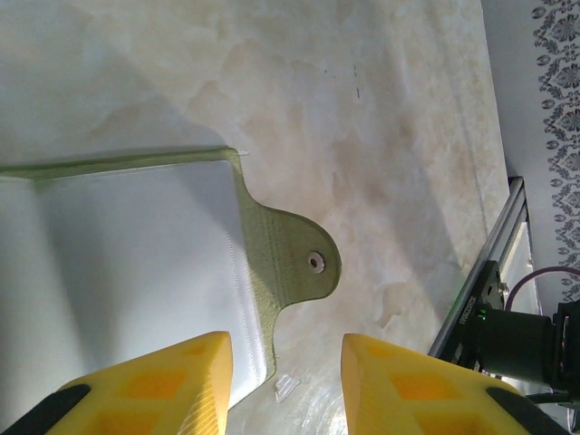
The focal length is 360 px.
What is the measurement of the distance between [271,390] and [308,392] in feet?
0.094

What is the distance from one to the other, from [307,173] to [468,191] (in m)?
0.257

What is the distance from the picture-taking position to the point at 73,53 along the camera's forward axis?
0.111 meters

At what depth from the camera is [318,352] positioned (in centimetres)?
19.4

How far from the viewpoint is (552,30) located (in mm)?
453

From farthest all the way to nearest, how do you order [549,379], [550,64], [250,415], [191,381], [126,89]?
[550,64] > [549,379] > [250,415] > [126,89] > [191,381]

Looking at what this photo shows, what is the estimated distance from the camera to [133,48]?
4.92 inches

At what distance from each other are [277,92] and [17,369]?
0.484ft

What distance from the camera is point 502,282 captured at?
0.445 meters

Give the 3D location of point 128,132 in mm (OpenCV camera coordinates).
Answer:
(-54, -30, 123)

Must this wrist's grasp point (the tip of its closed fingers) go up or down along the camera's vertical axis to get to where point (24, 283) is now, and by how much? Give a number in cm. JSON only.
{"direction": "up", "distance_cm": 1.8}

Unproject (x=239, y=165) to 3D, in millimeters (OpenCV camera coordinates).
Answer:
(-19, -24, 154)

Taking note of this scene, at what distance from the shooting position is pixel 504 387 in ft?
0.212

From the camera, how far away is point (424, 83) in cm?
30.0

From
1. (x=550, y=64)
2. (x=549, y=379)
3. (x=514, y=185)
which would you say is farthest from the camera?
(x=514, y=185)

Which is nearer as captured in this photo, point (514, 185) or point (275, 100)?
point (275, 100)

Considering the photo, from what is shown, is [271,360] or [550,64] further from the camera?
[550,64]

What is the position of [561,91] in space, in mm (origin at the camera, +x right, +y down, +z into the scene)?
(373, -174, 474)

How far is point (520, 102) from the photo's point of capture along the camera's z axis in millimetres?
508

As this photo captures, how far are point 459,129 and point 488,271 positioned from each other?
16.1 centimetres

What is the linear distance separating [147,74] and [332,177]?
11.2 cm

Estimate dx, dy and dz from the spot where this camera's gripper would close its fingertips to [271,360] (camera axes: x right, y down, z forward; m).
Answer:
(-0.007, 0.031, 0.072)

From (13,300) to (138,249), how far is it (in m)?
0.036

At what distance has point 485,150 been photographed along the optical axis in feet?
1.383

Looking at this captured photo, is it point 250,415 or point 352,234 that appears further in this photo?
point 352,234

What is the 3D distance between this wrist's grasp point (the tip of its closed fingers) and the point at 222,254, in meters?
0.058

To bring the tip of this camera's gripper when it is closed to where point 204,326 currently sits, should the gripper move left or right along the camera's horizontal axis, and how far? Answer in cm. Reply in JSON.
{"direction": "left", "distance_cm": 3.1}
